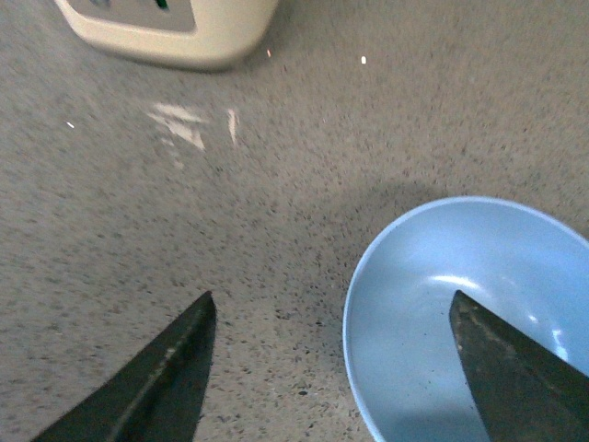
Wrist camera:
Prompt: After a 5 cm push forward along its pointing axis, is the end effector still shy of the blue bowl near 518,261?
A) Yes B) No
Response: A

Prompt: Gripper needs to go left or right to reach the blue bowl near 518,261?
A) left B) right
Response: B

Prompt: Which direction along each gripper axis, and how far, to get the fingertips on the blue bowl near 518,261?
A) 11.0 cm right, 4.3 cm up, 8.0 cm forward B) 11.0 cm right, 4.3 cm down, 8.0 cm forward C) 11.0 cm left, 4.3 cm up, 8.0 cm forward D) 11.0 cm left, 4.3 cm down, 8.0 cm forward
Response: B

